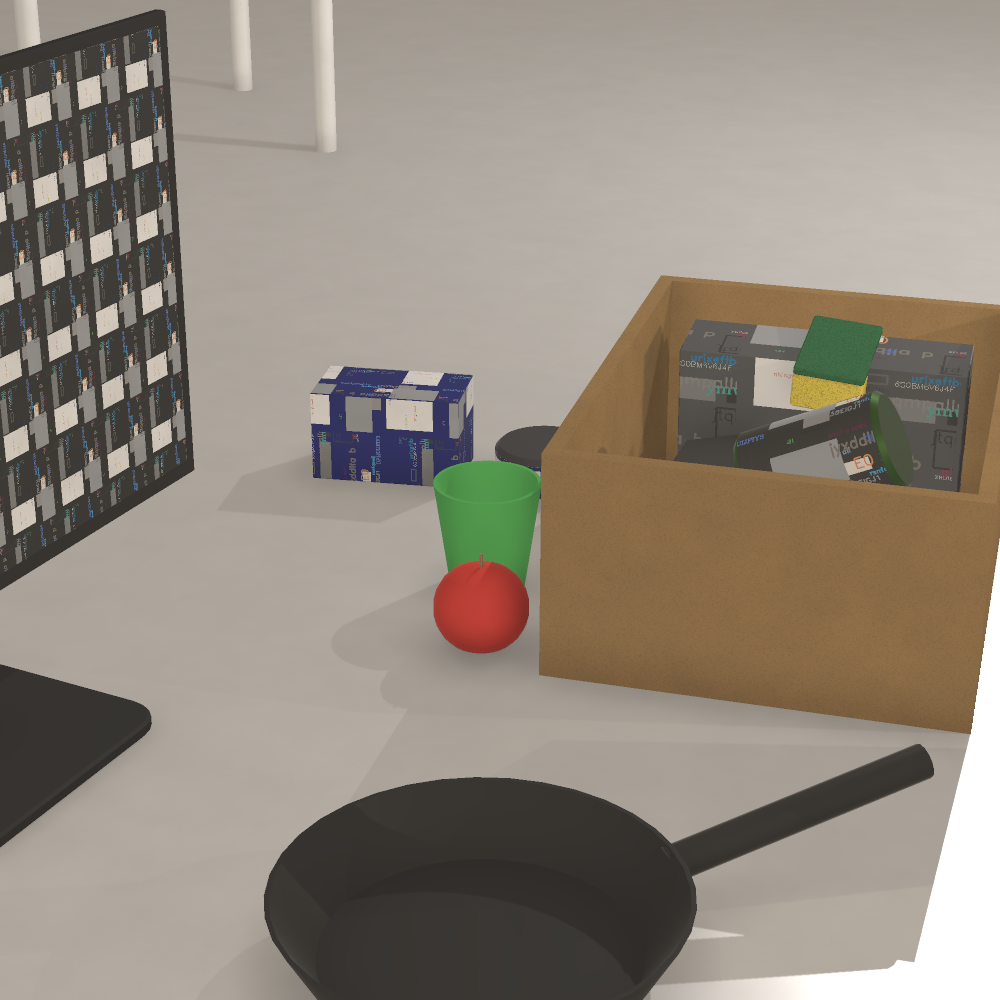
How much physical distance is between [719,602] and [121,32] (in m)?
0.547

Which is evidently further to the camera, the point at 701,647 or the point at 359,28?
the point at 359,28

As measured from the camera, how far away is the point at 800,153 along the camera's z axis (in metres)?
2.781

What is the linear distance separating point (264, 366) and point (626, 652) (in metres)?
0.710

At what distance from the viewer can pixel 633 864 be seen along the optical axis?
4.018 feet

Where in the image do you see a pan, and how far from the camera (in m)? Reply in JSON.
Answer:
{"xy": [516, 886], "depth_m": 1.241}

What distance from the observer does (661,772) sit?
4.478 feet

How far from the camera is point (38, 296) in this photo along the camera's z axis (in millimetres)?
1342

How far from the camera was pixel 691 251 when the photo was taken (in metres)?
2.388

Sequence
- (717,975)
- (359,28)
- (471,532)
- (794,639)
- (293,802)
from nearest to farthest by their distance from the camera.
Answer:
(717,975) < (293,802) < (794,639) < (471,532) < (359,28)

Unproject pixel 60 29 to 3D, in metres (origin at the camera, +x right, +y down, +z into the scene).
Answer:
(-0.733, -0.785, 3.499)

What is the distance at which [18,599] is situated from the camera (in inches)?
62.57

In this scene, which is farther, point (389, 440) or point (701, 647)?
point (389, 440)

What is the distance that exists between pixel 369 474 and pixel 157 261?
1.266 feet

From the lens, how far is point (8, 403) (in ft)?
4.381

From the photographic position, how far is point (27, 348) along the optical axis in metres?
1.342

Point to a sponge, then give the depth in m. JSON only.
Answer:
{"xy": [833, 362], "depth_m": 1.621}

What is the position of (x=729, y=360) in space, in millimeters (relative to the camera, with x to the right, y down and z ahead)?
(180, -109, 1645)

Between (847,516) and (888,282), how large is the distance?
0.969 meters
